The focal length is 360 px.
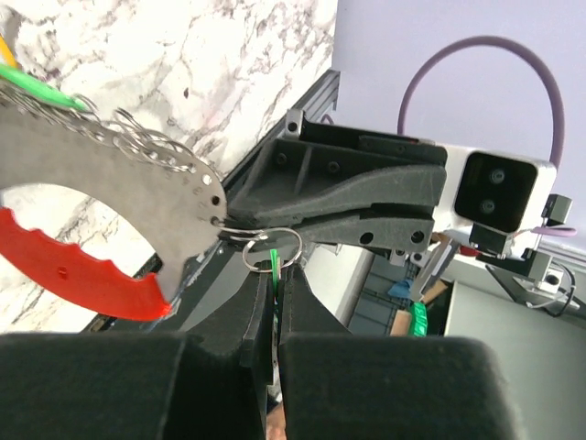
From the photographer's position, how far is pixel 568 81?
606 millimetres

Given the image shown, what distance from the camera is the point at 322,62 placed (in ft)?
2.282

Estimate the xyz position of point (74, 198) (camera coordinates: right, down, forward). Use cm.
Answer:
(-17.0, -2.0, 27.3)

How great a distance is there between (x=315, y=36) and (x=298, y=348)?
2.200ft

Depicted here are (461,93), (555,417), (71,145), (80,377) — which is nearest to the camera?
(80,377)

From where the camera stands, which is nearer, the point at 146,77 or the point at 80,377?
the point at 80,377

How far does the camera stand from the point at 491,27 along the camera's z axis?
2.001 ft

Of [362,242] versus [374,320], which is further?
[374,320]

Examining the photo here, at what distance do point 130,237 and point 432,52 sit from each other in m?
0.637

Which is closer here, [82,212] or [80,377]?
[80,377]

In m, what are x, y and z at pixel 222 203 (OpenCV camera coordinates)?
(-0.029, -0.008, 0.141)

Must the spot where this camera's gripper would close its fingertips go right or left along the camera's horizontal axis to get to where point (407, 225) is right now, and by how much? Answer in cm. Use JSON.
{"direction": "right", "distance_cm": 6.9}

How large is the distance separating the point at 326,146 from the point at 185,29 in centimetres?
21.6

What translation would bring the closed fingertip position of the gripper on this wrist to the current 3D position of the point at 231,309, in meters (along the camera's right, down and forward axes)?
(-0.010, 0.003, -0.056)

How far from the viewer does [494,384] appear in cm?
3.1

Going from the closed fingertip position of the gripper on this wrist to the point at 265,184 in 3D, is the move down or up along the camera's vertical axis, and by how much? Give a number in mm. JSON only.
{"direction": "up", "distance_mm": 38}

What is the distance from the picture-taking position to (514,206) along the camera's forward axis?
196 millimetres

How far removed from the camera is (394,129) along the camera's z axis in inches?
32.32

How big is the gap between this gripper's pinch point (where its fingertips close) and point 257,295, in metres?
0.045

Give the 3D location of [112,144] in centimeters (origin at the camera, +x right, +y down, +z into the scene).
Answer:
(-7.0, -3.0, 13.5)

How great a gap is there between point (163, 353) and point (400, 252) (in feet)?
0.652

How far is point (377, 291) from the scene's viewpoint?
2828 mm

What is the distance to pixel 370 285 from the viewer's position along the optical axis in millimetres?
2875

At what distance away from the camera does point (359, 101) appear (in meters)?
0.811

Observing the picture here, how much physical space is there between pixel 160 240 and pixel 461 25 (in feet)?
2.272

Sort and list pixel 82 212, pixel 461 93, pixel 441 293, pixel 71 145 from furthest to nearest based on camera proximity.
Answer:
pixel 441 293, pixel 461 93, pixel 82 212, pixel 71 145

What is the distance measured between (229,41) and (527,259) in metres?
0.401
